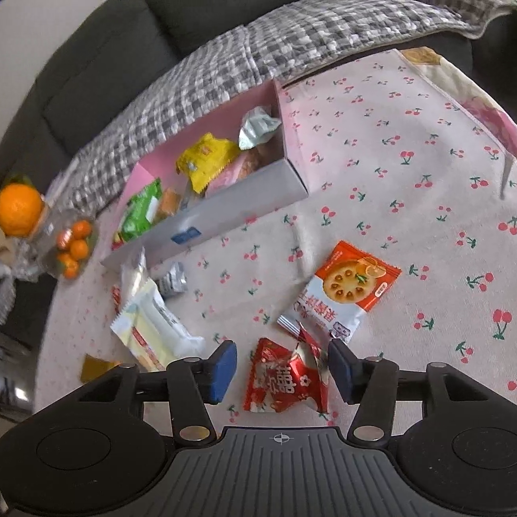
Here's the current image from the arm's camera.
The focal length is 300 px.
[request] Which would be the incorrect pick if the instruction was 'take the one on the left in this view', the silver wrapper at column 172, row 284 or the orange cracker packet at column 351, row 280?
[reply] The orange cracker packet
[request] A robot computes the horizontal offset from the orange cracker packet at column 351, row 280 to the silver wrapper in image pixels, with x increasing rightward. Is that offset negative or positive?
[reply] Negative
